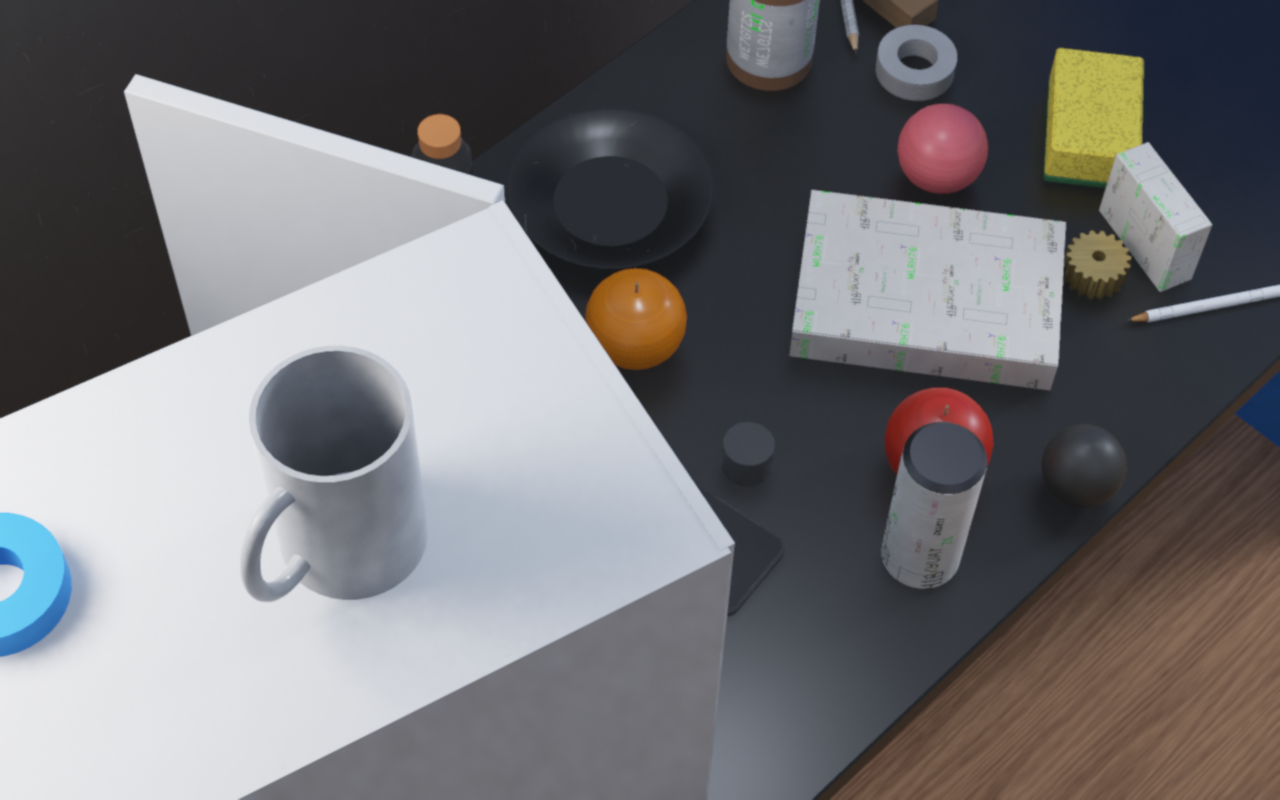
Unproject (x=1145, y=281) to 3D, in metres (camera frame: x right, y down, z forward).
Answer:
(0.372, -0.087, 1.611)

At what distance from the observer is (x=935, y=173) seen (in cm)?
161.0

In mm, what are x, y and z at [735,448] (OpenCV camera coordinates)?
(65, 33, 1494)

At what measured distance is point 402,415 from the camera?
1.04m

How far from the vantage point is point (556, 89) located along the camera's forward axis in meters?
2.24

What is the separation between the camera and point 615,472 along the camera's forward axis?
112.3 centimetres

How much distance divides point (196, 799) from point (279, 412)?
0.18m

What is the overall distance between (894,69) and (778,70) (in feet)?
0.30

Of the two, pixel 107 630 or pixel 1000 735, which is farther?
pixel 1000 735

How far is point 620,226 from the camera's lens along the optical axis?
1.63 meters

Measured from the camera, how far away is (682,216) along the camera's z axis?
162.2 centimetres

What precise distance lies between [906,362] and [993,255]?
10.6 centimetres

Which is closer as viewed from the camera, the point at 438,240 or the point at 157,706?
the point at 157,706

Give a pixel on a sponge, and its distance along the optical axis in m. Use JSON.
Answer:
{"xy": [1091, 115], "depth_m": 1.646}

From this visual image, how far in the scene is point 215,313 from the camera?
142.9cm

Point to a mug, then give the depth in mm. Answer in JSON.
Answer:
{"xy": [341, 514], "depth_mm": 1011}

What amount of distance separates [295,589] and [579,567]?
141mm

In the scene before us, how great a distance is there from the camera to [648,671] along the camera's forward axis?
116.1 centimetres

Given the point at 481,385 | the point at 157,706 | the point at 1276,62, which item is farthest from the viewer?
the point at 1276,62
